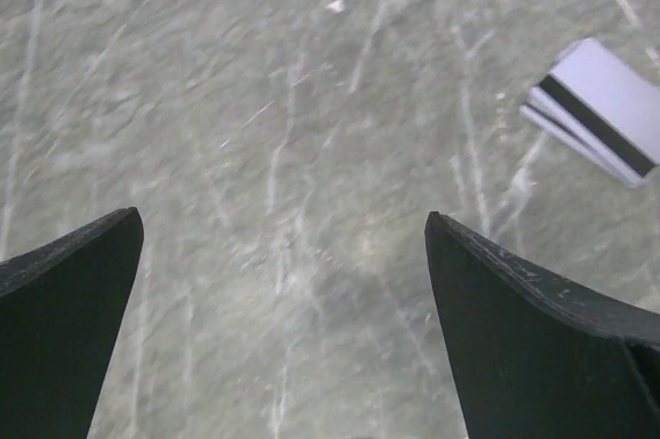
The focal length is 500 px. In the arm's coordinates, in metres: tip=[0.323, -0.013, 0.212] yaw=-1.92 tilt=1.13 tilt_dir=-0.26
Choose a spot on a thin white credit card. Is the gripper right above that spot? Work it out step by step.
Thin white credit card: at (626, 124)
Where the gripper would land: (348, 258)
Error right in the picture ≈ 0.177 m
Error up in the picture ≈ 0.081 m
Picture right, in the arm's axes = (cos(yaw), sin(yaw)) = (cos(-1.92), sin(-1.92)) = (-0.342, -0.940)
Picture up, in the arm's axes = (-sin(yaw), cos(yaw)) = (0.940, -0.342)
Move = error right * picture right + error up * picture up = 0.177 * (-0.342, -0.940) + 0.081 * (0.940, -0.342) = (0.016, -0.194) m
Goal = tip + move = (0.323, -0.013) + (0.016, -0.194) = (0.339, -0.207) m
Distance to move = sqrt(0.016^2 + (-0.194)^2) = 0.195 m
Lined up (within 0.02 m)? 0.195 >= 0.02, so no
